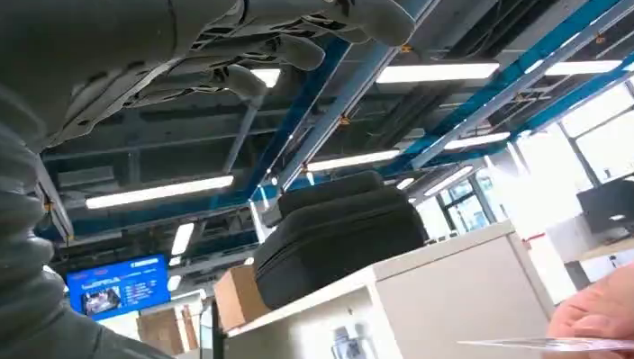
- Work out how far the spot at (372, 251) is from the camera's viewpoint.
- 0.521 metres from the camera.
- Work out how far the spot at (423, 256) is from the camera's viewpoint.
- 0.396 metres from the camera.
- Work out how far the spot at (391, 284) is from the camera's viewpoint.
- 0.376 metres from the camera.
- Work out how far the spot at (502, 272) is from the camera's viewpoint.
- 0.418 metres from the camera.
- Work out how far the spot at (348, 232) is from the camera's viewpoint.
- 0.525 metres from the camera.
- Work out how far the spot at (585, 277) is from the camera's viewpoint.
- 2.059 metres from the camera.
